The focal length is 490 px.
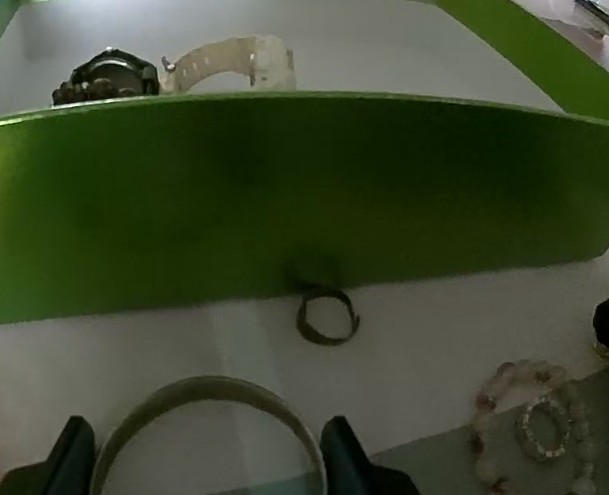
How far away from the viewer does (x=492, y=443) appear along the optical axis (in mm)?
138

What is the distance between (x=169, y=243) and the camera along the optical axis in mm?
126

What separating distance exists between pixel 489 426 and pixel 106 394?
0.391 ft

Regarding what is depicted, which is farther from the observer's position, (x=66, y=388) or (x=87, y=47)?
(x=87, y=47)

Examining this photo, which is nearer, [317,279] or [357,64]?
[317,279]

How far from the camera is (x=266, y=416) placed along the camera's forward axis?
0.131 m

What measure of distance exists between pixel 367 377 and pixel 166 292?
0.219 ft

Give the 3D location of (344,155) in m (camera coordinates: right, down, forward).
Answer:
(0.010, -0.023, 0.121)

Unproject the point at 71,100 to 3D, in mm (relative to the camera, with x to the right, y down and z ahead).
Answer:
(-90, -62, 173)

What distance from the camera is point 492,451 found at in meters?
0.136

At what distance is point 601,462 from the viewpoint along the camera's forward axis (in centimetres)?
14.0

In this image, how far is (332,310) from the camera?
161 mm

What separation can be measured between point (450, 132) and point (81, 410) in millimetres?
126

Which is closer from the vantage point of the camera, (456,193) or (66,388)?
(66,388)

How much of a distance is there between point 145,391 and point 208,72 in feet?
0.530

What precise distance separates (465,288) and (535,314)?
0.033 m

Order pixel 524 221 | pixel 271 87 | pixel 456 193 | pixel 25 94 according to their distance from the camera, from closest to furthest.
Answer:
pixel 456 193 → pixel 524 221 → pixel 271 87 → pixel 25 94

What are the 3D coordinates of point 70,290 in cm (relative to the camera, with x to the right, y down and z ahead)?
(-6.6, 1.1, 12.8)

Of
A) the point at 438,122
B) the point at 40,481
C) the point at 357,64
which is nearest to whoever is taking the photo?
the point at 40,481

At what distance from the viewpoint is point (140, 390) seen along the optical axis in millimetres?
128

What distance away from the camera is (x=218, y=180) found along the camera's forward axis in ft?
0.376

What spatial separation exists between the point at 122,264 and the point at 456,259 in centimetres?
11.5

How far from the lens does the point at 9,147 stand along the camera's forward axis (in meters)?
0.089
